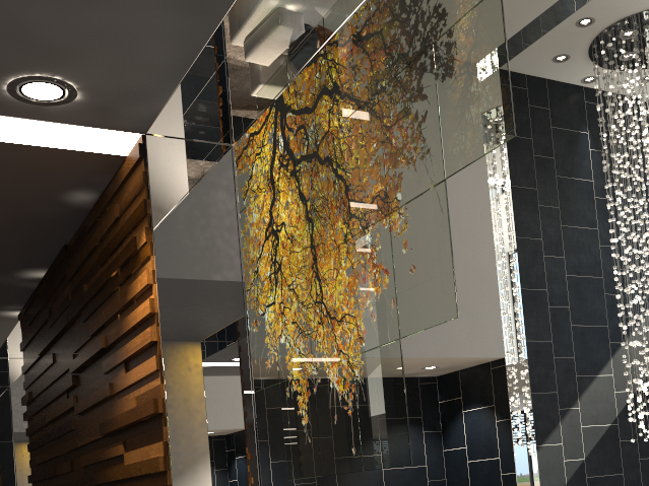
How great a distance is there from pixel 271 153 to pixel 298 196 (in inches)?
17.8

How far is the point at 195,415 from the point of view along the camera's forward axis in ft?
9.41

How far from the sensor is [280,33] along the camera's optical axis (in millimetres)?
2531

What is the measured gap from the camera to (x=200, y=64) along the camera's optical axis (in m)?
2.66

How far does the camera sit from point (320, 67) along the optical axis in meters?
4.75

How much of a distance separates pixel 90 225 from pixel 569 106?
7712 mm

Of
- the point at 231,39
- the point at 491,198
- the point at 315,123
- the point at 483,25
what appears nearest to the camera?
the point at 231,39

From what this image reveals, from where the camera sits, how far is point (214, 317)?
3.00 m

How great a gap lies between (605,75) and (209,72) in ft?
24.2

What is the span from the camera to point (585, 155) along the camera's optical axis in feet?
33.5

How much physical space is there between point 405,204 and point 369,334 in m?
0.64

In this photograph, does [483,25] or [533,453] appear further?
[533,453]

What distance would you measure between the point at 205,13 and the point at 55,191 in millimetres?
1382

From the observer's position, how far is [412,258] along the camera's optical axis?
384cm

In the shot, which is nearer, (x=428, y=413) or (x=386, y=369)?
(x=386, y=369)

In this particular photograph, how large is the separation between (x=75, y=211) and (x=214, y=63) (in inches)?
53.6

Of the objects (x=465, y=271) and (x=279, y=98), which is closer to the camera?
(x=279, y=98)

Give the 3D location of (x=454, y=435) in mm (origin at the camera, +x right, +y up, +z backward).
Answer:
(1459, -2141, -9635)

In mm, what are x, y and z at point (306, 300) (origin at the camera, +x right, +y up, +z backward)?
(-99, -311, -4778)

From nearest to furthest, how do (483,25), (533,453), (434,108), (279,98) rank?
(483,25) → (434,108) → (279,98) → (533,453)

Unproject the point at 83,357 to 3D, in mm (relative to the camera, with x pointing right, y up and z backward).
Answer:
(-1008, -483, -3739)

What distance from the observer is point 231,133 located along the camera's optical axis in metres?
3.12

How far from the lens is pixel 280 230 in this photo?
5.12 metres
